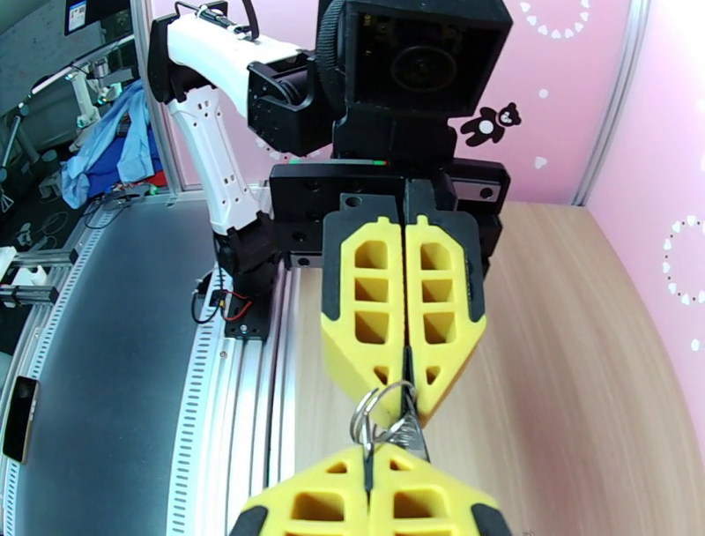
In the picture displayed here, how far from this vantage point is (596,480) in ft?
1.256

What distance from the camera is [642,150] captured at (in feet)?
1.988

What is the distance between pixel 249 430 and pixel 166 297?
284 millimetres

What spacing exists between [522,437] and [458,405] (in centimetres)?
10.5

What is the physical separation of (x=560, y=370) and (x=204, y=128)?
0.614 metres

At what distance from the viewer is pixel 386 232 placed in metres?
0.121

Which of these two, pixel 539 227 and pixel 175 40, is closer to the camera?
pixel 175 40

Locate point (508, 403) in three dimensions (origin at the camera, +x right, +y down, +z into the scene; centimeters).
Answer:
(20.6, 17.9, 47.6)

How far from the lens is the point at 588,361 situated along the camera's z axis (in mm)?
522

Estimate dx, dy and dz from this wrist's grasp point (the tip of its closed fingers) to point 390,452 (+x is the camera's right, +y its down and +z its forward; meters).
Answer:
(0.004, -0.007, -0.008)

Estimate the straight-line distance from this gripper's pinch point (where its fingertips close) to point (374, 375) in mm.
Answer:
25

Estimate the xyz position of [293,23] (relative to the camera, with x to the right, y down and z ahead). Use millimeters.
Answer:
(-133, -477, 559)

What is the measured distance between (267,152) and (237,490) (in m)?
0.671

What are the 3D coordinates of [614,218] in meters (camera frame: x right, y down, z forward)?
(0.612, -0.144, 0.736)

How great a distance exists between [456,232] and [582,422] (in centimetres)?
49.8

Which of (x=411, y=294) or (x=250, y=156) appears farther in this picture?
(x=250, y=156)

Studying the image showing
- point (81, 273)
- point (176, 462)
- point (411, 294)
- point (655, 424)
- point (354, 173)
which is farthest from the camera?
point (81, 273)

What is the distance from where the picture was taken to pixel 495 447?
1.413 ft

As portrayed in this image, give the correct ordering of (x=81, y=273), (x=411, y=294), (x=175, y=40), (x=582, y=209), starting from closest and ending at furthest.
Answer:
1. (x=411, y=294)
2. (x=175, y=40)
3. (x=81, y=273)
4. (x=582, y=209)

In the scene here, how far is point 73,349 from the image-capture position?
467mm

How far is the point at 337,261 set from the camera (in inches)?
4.58

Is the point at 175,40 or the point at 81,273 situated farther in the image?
the point at 81,273

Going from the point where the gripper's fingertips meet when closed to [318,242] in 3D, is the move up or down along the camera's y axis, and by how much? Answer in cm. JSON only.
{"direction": "up", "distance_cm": 6.3}

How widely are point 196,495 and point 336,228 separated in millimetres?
426

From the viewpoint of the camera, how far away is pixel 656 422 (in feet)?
1.417

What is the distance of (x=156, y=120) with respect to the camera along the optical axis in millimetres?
671

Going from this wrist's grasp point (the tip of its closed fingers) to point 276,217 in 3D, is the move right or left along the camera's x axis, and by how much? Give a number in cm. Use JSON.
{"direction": "left", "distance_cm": 3.7}
